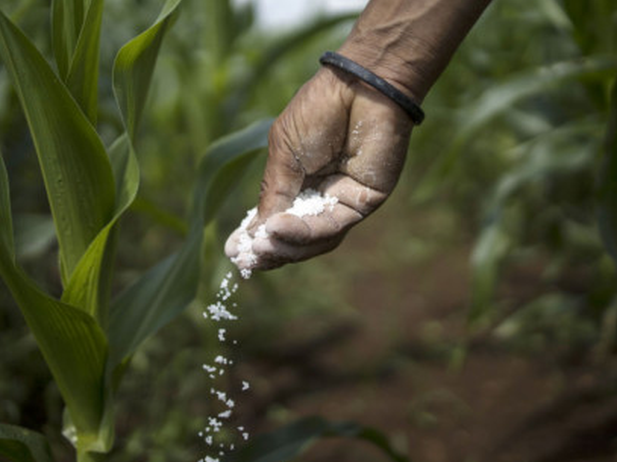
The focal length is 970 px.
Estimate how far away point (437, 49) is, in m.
0.594
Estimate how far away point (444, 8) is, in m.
0.581
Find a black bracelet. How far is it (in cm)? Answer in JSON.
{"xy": [375, 84], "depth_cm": 58.9}
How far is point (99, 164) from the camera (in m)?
0.585
